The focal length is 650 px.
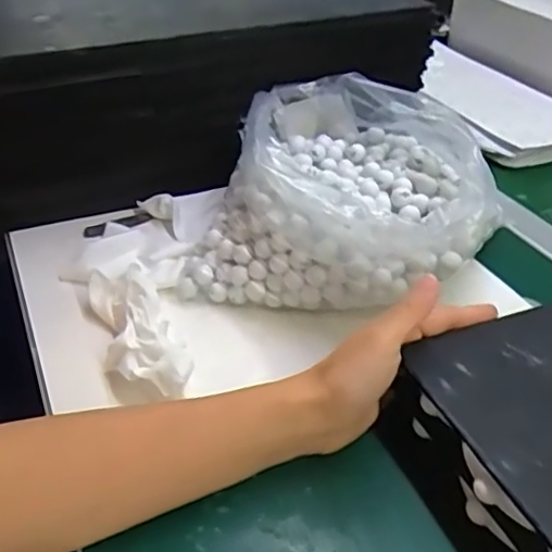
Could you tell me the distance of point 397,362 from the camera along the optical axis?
1.256ft

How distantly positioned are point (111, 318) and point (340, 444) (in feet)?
0.696

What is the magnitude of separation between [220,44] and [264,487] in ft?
1.221

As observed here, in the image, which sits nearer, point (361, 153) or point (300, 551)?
point (300, 551)

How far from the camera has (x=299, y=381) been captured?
1.261ft

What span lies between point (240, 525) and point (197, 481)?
37 mm

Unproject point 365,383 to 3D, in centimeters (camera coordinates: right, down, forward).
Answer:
(5.1, 6.1, 37.5)

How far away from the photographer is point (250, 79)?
0.596 metres

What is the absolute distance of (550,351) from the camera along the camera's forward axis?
416mm

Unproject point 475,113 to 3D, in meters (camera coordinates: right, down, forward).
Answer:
(0.254, -0.208, 0.837)

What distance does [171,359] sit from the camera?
424 millimetres

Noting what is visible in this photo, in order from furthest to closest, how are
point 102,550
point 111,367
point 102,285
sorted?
point 102,285
point 111,367
point 102,550

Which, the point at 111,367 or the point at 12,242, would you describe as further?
the point at 12,242

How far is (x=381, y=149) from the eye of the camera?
60.1 cm

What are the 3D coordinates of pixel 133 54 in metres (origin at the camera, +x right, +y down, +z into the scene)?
(-0.118, -0.183, 0.527)

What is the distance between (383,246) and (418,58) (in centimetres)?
30.2

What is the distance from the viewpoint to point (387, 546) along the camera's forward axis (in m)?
0.377

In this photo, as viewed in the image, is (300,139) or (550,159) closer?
(300,139)

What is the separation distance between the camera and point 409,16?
0.630 meters

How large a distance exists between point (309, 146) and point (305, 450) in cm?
30.8

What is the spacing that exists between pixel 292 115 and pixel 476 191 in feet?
0.755

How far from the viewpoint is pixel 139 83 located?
54.8 cm

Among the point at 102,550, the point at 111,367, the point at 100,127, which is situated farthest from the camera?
the point at 100,127
